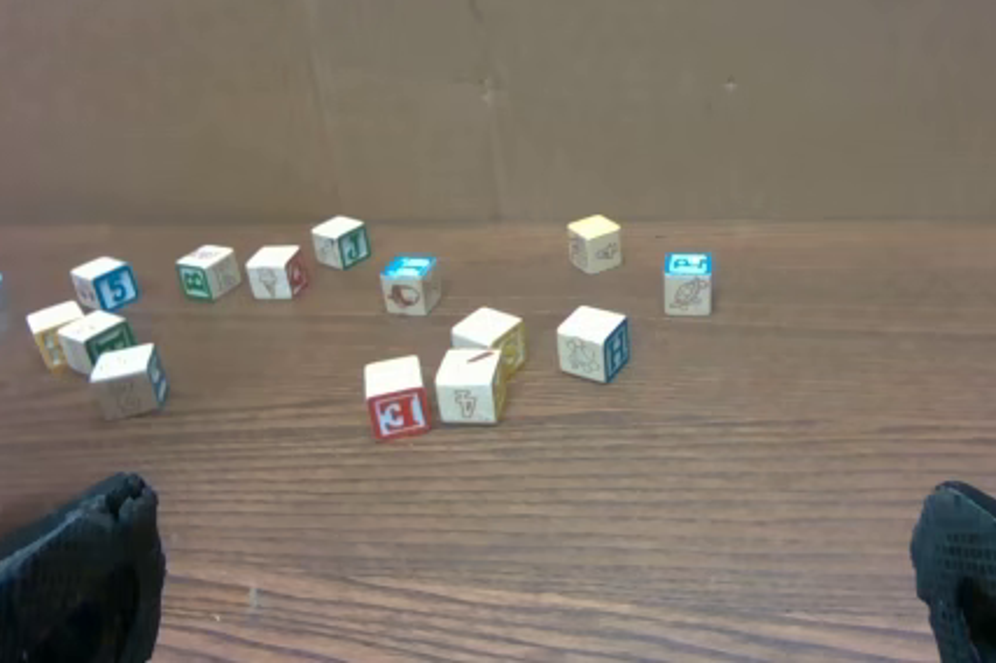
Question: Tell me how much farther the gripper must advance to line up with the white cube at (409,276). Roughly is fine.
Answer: around 15 inches

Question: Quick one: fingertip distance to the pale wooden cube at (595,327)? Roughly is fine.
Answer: around 13 inches

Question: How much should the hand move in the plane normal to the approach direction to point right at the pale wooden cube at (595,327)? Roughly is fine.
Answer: 1 inch right; 6 inches down

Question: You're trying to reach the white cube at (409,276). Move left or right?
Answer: left

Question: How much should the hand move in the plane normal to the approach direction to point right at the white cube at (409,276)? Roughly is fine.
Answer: 4 inches left, 6 inches down

